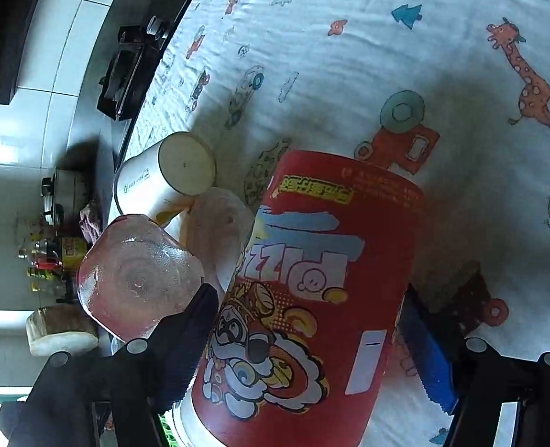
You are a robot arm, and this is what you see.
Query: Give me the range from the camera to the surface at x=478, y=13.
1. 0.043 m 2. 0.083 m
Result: 2
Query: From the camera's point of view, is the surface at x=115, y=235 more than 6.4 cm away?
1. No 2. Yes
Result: 2
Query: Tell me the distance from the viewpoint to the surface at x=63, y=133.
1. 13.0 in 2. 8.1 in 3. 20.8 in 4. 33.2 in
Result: 4
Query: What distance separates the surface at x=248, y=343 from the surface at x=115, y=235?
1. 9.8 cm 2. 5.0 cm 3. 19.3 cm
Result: 1
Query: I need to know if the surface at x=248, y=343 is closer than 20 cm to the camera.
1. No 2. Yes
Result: 2
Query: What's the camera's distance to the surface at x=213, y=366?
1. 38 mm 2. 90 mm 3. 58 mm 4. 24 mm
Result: 2
